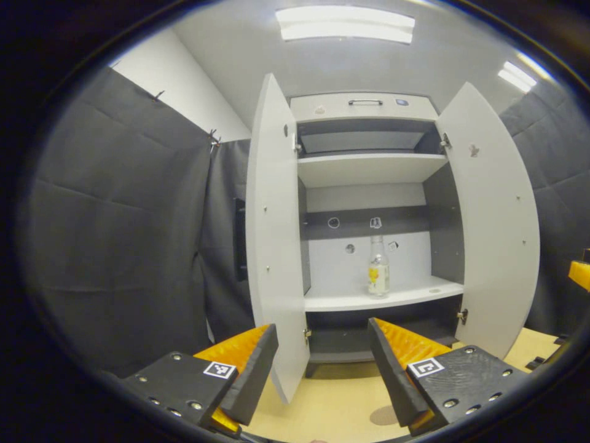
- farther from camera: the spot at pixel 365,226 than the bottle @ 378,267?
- yes
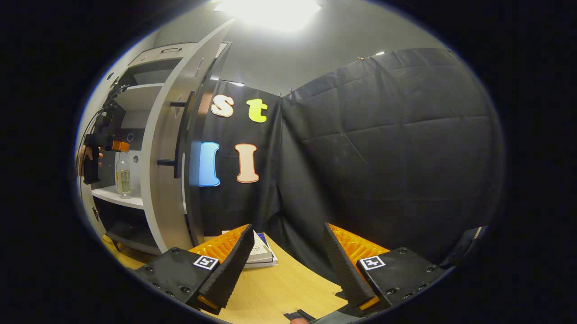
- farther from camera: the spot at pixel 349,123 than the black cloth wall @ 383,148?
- yes
